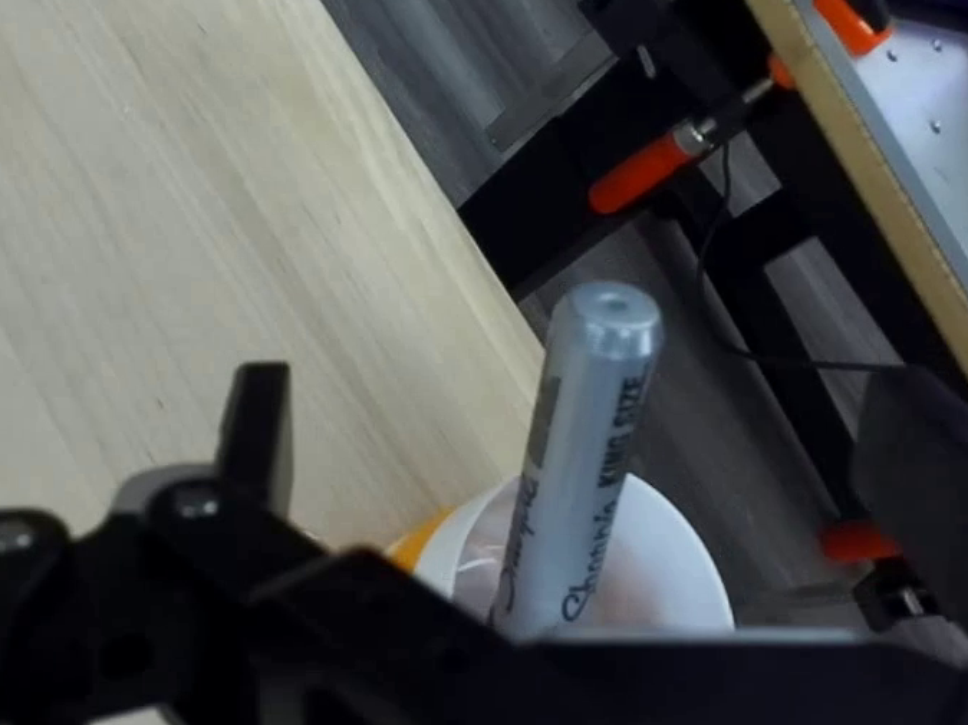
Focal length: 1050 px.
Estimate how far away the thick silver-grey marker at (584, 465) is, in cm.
20.6
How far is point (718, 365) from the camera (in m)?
1.49
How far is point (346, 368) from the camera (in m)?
0.32
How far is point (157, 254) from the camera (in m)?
0.30
